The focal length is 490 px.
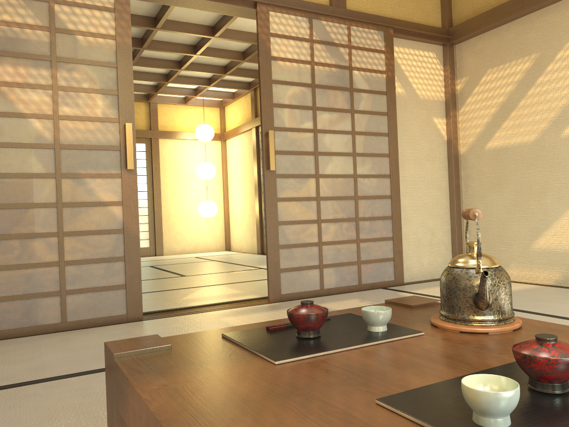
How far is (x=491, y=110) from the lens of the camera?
14.5ft

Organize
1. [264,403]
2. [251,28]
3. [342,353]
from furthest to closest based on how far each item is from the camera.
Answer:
[251,28] > [342,353] > [264,403]

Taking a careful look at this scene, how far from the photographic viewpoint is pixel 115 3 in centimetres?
322

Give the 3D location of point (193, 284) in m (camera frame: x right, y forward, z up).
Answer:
(-0.91, 4.91, -0.71)

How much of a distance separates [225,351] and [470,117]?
4.18 metres

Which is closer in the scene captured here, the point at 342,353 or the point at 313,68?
the point at 342,353

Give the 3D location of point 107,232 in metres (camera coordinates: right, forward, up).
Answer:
(-1.14, 3.16, -0.12)

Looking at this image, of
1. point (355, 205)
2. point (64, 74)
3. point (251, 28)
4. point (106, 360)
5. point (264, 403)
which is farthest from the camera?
point (251, 28)

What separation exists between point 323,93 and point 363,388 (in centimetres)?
340

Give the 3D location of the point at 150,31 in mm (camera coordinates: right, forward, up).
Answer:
(-1629, 5981, 2202)

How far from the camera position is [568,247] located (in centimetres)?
385

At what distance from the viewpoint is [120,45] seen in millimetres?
3225

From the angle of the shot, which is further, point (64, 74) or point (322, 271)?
point (322, 271)

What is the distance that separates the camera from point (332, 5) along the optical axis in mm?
4112

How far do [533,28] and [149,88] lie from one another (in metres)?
6.35

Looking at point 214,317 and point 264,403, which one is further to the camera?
point 214,317

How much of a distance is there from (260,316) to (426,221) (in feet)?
7.02

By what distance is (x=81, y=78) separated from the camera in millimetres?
3117

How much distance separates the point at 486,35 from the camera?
4.45 m

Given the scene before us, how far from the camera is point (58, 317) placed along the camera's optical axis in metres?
3.02

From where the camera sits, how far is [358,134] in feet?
13.6

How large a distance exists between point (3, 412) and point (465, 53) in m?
4.56

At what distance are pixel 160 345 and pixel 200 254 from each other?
26.3 feet
